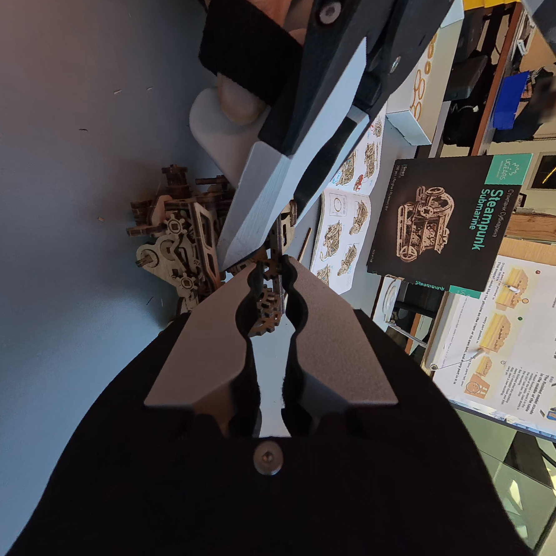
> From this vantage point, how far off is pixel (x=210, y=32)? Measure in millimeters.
About 86 millimeters
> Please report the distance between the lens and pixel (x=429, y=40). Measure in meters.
About 0.124 meters
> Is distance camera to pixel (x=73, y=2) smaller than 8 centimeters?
No
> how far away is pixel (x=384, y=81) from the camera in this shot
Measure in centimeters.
About 11.8 centimeters
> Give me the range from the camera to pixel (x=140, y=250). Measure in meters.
About 0.131 meters
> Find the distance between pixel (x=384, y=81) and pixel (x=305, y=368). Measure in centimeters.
About 13.1 centimeters
